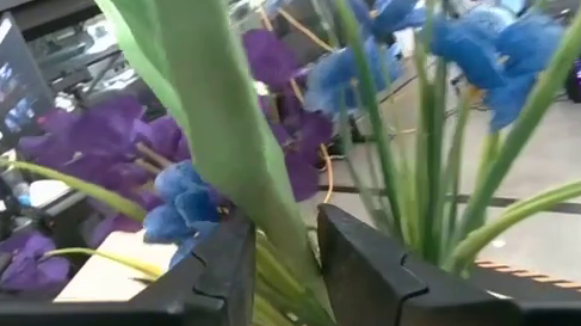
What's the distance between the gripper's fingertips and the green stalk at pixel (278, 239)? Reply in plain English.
Distance is 0.6 inches.

